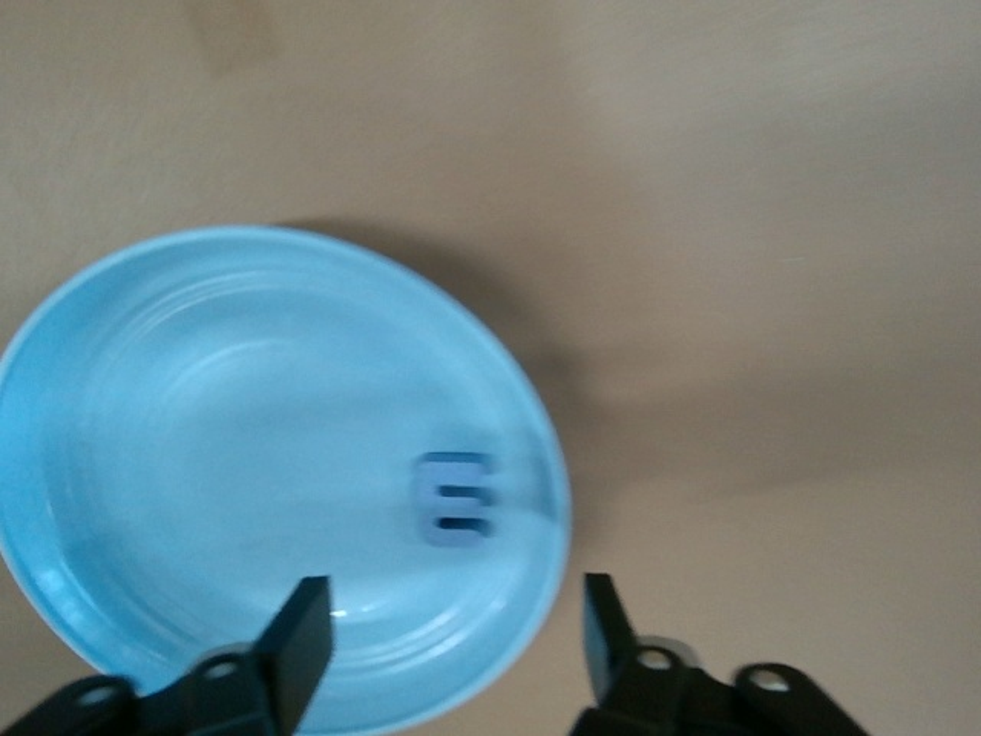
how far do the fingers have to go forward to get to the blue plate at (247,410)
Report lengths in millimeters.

48 mm

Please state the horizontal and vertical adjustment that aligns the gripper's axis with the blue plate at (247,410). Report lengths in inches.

left by 3.0 in, up by 1.8 in

